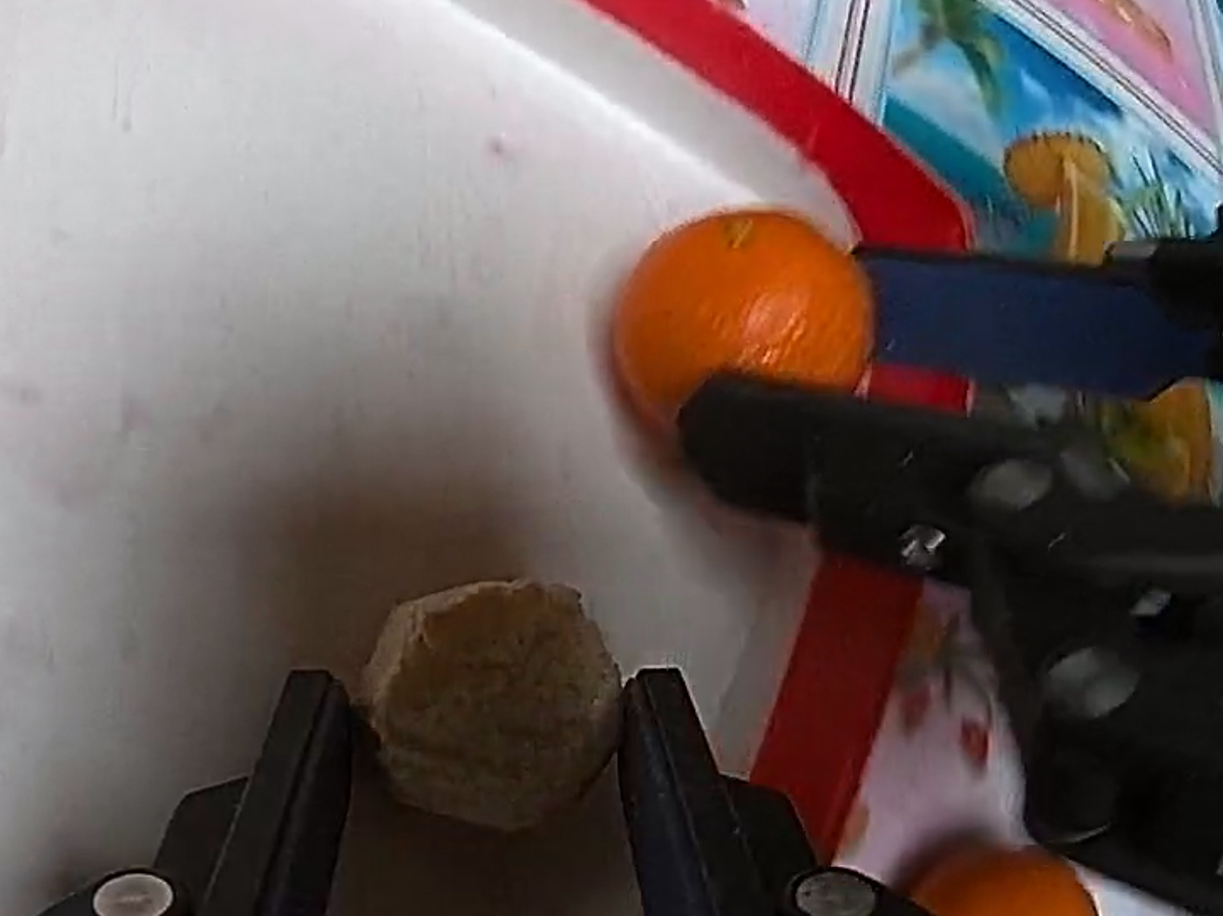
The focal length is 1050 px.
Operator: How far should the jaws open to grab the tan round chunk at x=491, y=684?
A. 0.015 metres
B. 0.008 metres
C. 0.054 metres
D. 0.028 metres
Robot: D. 0.028 metres
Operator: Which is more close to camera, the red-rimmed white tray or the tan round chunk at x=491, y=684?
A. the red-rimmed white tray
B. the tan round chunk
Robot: B. the tan round chunk
